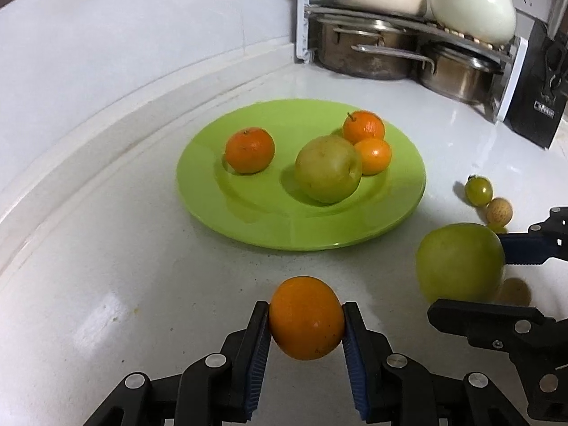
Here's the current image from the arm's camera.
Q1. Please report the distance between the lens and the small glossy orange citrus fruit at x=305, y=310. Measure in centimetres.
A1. Roughly 10.1 centimetres.

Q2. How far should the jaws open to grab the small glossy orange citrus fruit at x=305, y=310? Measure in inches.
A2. My estimate is 1.2 inches.

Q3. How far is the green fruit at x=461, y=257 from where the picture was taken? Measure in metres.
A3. It's about 0.112 metres away.

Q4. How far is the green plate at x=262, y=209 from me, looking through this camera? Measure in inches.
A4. Maybe 8.0 inches.

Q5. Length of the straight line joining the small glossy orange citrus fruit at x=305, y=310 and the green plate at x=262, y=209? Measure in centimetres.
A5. ~11.8 centimetres

